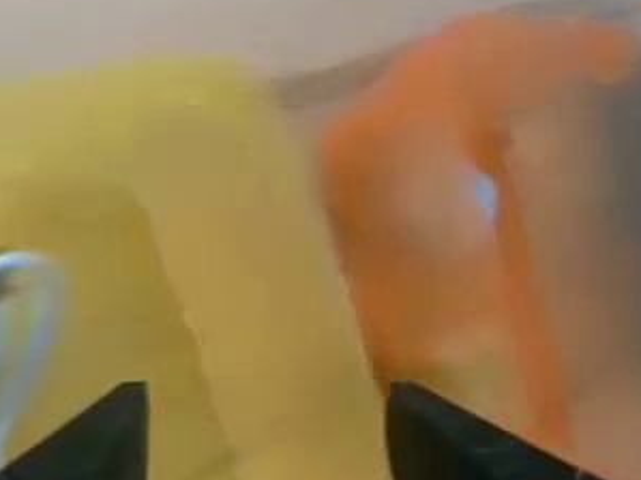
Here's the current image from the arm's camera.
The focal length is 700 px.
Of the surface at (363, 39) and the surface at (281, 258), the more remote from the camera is the surface at (363, 39).
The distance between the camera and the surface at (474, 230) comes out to 31.6 centimeters.
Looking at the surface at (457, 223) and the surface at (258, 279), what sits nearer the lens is the surface at (258, 279).
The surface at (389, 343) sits 27.3 centimeters from the camera.
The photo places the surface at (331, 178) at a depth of 27.5 centimeters.
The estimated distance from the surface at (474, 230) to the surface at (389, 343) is 7.3 centimeters.
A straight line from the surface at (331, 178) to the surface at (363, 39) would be 6.8 centimeters long.
